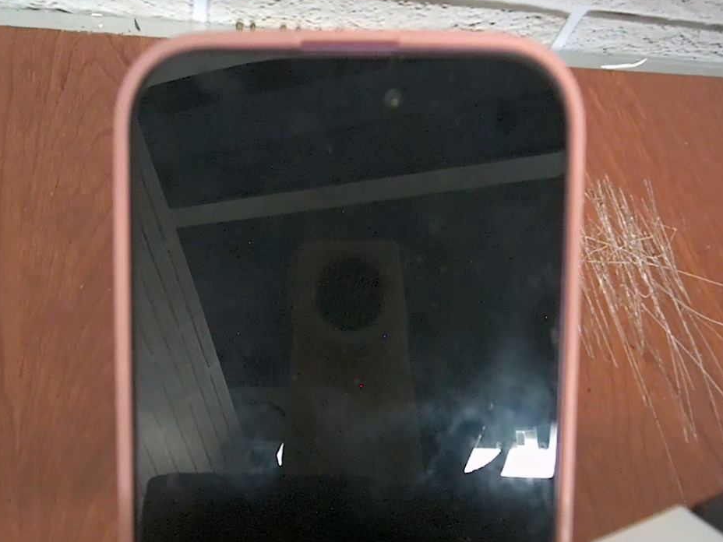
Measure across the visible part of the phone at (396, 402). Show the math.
Physical span ~ 7.7 cm
Opposite edges: (117, 402), (573, 402)
Span in pixels = 573 - 117 = 456 px
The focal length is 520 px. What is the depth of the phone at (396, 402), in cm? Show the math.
Distance = focal length * physical span / span in pixels = 520 * 7.7 / 456 = 8.8 cm
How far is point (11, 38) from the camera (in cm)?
31.0
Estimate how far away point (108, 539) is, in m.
0.224
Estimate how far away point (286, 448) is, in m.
0.092
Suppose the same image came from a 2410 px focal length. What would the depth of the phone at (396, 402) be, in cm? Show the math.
Distance = focal length * physical span / span in pixels = 2410 * 7.7 / 456 = 40.7 cm
